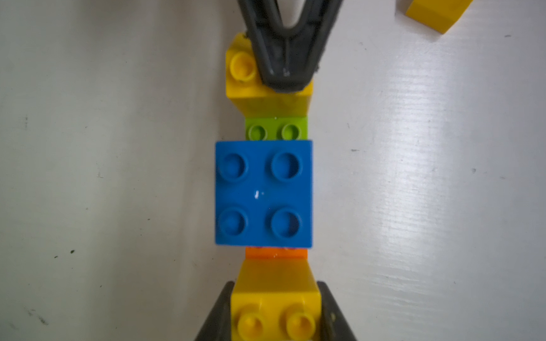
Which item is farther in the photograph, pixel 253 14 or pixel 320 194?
pixel 320 194

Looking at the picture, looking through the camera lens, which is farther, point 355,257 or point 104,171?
point 104,171

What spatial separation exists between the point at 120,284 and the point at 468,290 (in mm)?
264

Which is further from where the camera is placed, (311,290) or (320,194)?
(320,194)

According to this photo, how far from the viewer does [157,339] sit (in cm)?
16.9

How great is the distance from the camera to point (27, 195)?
18.8 centimetres

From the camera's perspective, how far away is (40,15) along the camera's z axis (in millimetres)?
194

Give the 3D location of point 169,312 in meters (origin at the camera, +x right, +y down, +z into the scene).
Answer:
(-0.083, 0.107, 0.168)

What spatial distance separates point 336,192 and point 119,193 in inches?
6.95

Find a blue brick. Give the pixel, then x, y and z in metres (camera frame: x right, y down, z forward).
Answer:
(263,193), at (-0.003, 0.008, 0.077)

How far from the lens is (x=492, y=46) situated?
0.482 feet

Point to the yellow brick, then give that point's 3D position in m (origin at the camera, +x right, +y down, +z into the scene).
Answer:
[275, 315], at (0.001, 0.047, 0.072)

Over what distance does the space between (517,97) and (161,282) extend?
293 millimetres

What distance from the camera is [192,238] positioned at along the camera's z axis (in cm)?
16.8

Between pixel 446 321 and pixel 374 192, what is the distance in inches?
3.81

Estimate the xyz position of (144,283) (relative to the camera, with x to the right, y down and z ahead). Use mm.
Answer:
(-105, 86, 172)

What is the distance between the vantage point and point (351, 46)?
15.9cm

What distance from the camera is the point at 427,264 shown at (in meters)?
0.146

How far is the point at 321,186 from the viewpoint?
158 millimetres
